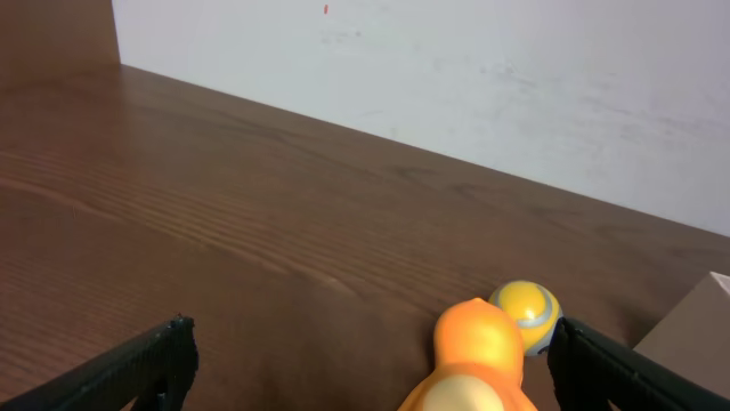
Question: Which direction and how far sideways to align the fingertips with the orange toy (centimetres)? Roughly is fine. Tell me briefly.
Answer: 6 centimeters to the right to line up with the orange toy.

Question: How far is it, along the gripper's heading, from the fingertips to the ball (centimetres)? Roughly is fine. Tell me briefly.
Answer: 15 centimeters or so.

Question: how far in front of the tool tip is the orange toy, along the approach
(Unit: centimetres) Roughly is fine. Tell me briefly.
Answer: The orange toy is 7 centimeters ahead.

Question: On the wrist camera, does the arm need to shift up or down to be pointed dead at the orange toy? Tell me briefly.
Answer: Down, as the camera sees it.

